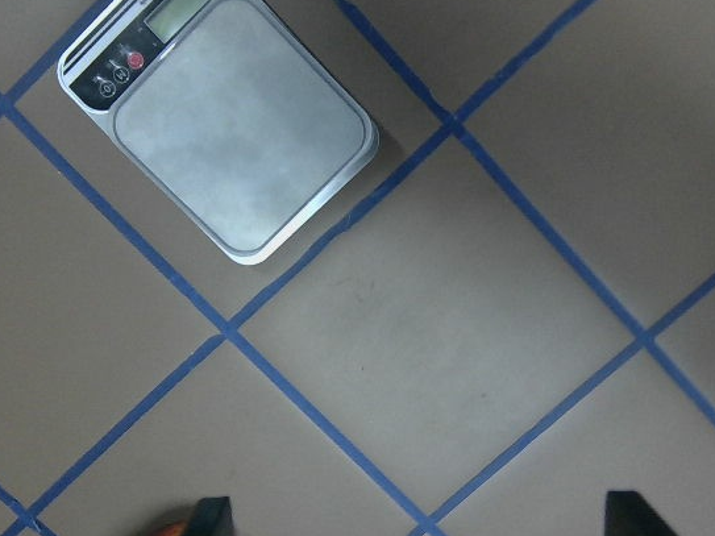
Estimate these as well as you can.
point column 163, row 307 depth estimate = 48.8 cm.
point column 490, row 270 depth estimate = 48.7 cm.
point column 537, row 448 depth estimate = 50.6 cm.
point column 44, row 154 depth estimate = 47.3 cm.
